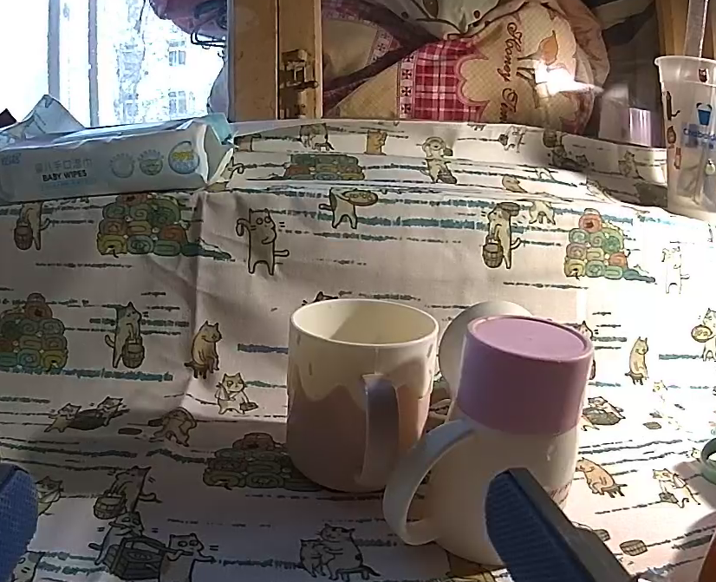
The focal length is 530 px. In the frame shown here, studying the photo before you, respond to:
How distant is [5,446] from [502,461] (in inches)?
12.14

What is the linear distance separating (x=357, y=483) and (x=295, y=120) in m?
0.391

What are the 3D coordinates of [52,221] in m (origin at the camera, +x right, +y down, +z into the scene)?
(-0.247, -0.060, 0.383)

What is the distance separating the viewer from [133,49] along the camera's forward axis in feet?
5.091

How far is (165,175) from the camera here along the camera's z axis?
391 millimetres

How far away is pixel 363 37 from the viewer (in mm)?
599

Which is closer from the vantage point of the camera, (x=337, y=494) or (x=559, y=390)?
(x=559, y=390)

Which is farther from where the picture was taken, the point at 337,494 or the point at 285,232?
the point at 285,232

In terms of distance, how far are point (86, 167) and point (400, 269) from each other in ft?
0.866

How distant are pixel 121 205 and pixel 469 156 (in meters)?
0.368

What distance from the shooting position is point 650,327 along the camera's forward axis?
458 millimetres

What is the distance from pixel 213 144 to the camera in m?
0.398

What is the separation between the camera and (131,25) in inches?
60.16

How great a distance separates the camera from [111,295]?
394mm

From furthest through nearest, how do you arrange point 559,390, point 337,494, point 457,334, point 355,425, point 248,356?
point 248,356 → point 457,334 → point 337,494 → point 355,425 → point 559,390

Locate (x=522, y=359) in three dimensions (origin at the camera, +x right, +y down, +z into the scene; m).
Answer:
(0.070, 0.028, 0.216)

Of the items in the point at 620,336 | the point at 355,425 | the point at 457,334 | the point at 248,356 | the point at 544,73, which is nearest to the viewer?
the point at 355,425

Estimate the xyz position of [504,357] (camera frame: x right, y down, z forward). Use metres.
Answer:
(0.063, 0.027, 0.220)

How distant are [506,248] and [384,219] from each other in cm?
10.7

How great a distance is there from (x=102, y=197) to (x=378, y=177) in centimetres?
24.8

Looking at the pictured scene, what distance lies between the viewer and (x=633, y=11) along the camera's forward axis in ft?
2.147

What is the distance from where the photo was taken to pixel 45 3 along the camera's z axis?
1437mm
